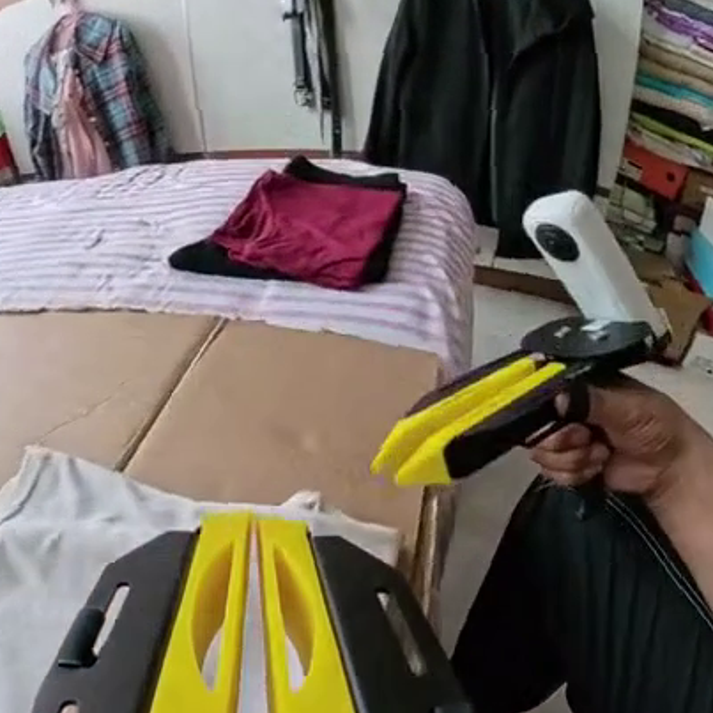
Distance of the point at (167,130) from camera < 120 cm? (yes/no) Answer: No.
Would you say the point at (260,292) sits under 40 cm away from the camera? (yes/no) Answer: No.
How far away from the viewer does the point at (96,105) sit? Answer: 239 cm.
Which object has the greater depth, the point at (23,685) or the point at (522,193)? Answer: The point at (522,193).
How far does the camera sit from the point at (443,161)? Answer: 239 cm.
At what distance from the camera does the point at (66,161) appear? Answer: 251 cm.
